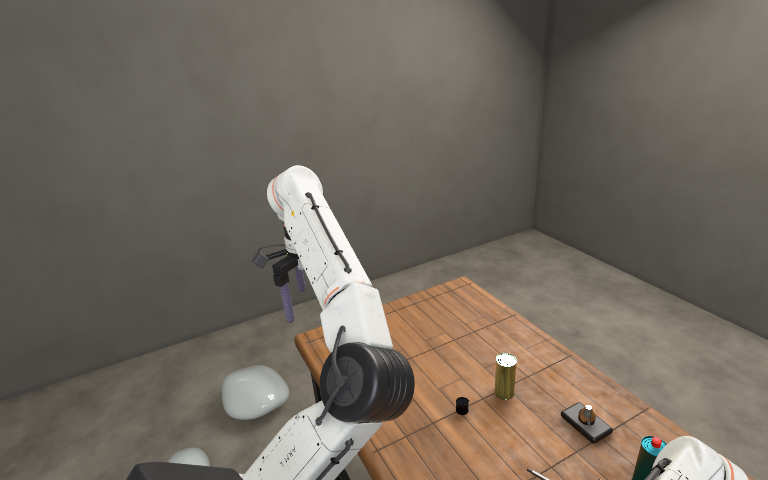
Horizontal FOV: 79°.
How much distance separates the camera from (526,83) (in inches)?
142.76

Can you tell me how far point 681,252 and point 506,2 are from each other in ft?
6.822

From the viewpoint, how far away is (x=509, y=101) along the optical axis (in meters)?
3.612

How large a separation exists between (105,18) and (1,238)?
1237 mm

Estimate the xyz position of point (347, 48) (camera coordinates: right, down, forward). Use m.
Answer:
(-0.225, -1.180, 2.870)

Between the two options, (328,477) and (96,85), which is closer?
(328,477)

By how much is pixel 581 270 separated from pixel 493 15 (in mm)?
1976

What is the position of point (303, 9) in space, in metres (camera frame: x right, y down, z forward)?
(-0.461, -1.321, 2.669)

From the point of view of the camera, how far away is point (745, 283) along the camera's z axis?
9.063ft

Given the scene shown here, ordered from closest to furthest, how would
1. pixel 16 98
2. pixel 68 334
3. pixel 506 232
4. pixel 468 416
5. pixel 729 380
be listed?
pixel 468 416 → pixel 16 98 → pixel 729 380 → pixel 68 334 → pixel 506 232

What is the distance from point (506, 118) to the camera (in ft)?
12.008

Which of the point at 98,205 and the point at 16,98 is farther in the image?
the point at 98,205

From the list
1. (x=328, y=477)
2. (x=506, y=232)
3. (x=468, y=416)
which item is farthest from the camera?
(x=506, y=232)

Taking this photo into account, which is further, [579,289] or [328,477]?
[579,289]

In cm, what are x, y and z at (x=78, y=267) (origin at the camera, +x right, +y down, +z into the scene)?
(-171.2, 15.4, 261.0)

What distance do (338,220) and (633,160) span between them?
2.078m

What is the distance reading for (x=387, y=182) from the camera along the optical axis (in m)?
3.360

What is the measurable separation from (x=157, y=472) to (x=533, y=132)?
12.750 feet

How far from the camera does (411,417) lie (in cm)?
136.3

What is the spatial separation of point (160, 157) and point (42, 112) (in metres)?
0.556

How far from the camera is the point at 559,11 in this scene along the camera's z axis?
341.9cm

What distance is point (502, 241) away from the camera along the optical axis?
4.075m

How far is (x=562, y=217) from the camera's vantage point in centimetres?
391.1
